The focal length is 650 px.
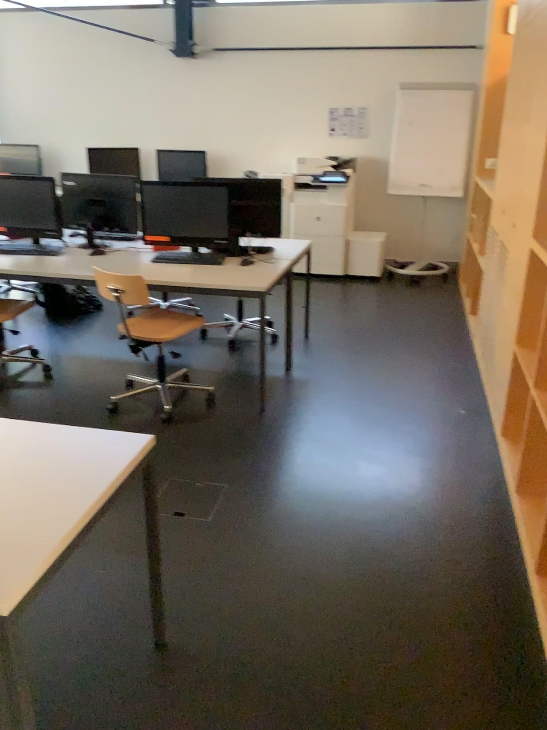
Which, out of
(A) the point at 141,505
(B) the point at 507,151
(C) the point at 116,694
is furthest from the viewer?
(B) the point at 507,151

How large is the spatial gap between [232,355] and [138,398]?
1.02 metres

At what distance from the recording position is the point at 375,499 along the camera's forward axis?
287cm

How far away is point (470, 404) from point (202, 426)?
5.12ft

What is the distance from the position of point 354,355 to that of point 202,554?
7.54 ft

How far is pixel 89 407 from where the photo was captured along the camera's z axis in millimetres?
3678

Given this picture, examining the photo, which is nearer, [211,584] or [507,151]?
[211,584]

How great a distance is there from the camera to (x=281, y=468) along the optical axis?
10.2 ft

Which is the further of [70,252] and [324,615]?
[70,252]

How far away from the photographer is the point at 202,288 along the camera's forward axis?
3.61 metres

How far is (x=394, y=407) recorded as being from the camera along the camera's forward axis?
3.75 m

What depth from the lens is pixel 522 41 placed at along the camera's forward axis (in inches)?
138

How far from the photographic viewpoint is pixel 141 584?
2.32m

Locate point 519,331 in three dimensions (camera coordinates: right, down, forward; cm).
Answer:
(118, -16, 313)

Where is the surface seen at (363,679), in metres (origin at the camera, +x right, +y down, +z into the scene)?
(0.27, 0.94, 1.95)

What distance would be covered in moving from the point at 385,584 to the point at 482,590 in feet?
1.12

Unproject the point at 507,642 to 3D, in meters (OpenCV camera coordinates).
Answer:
(0.75, 0.89, 2.10)

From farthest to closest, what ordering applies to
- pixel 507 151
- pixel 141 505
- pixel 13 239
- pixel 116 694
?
pixel 13 239 → pixel 507 151 → pixel 141 505 → pixel 116 694

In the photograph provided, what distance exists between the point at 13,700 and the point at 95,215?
3697 millimetres

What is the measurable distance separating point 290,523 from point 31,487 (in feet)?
4.42

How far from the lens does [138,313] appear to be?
3.65 meters

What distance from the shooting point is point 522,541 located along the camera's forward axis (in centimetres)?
256
